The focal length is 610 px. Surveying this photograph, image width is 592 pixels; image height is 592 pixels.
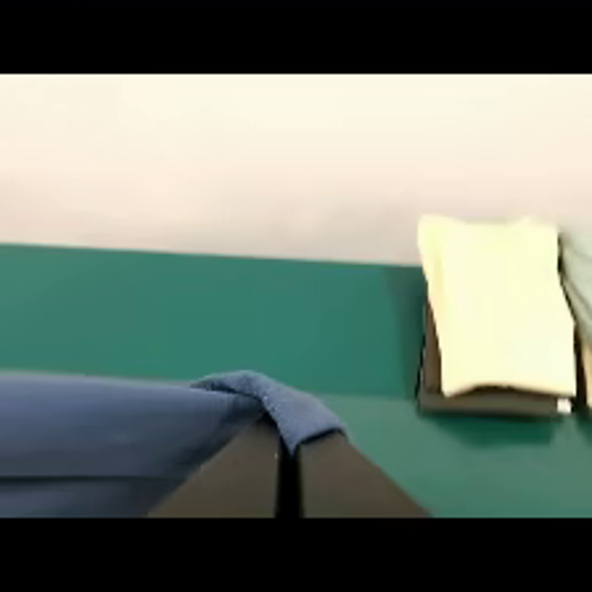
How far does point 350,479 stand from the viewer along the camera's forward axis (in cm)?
11.9

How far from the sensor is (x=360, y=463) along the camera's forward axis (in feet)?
0.418

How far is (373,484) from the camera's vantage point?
11.7cm

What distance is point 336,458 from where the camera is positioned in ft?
0.425

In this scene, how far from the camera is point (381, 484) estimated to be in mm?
117
